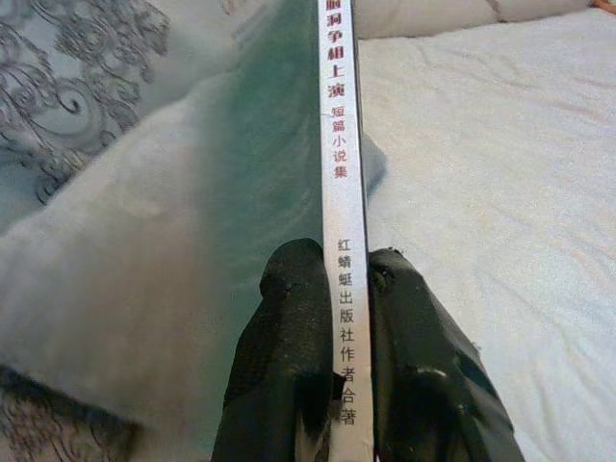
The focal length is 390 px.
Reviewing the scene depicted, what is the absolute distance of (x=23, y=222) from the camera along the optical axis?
24.3 centimetres

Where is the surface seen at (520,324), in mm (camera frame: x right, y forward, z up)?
(180, 338, -79)

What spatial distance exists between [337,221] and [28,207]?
27.8 centimetres

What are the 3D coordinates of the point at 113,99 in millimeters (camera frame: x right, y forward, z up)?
(-185, 365, 125)

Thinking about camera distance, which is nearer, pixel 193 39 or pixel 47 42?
pixel 47 42

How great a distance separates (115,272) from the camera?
224 millimetres

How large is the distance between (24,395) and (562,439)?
1.179ft

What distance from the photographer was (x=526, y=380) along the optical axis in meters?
0.304

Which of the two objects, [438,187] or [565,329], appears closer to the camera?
[565,329]

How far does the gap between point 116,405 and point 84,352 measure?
0.040m

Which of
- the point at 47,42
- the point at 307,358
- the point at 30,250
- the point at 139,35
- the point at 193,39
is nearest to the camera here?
the point at 307,358

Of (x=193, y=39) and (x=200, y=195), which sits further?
(x=193, y=39)

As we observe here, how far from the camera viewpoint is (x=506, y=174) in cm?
51.2

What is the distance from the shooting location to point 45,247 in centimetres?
22.4

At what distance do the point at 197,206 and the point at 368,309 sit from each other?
0.198 meters

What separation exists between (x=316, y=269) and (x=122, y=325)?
182 mm

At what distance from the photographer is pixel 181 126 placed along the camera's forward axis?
302 millimetres

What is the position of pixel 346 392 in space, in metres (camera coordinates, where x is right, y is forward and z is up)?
(0.006, 0.072, -0.029)

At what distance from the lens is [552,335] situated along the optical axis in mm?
328

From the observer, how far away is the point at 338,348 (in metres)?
0.075

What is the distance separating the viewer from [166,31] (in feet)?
1.488

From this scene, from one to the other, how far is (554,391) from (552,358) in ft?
0.089

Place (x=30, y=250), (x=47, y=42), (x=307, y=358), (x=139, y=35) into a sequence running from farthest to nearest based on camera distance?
(x=139, y=35) > (x=47, y=42) > (x=30, y=250) > (x=307, y=358)
